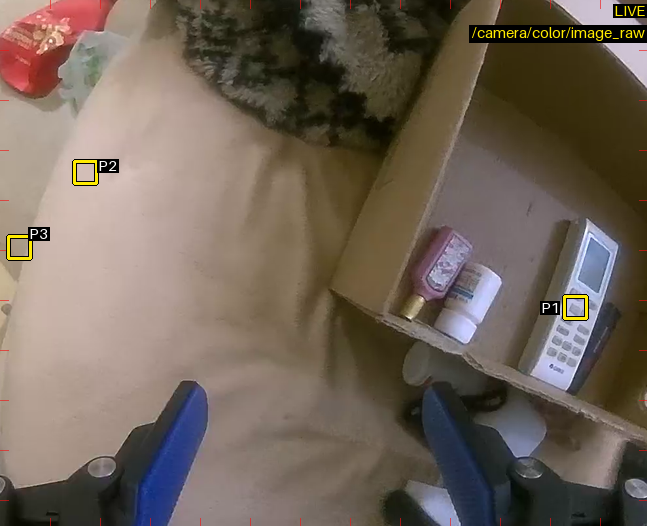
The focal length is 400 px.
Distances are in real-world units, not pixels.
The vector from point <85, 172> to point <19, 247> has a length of 54.3 cm.
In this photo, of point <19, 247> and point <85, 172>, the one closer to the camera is point <85, 172>.
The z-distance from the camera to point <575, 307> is 24.4 cm.
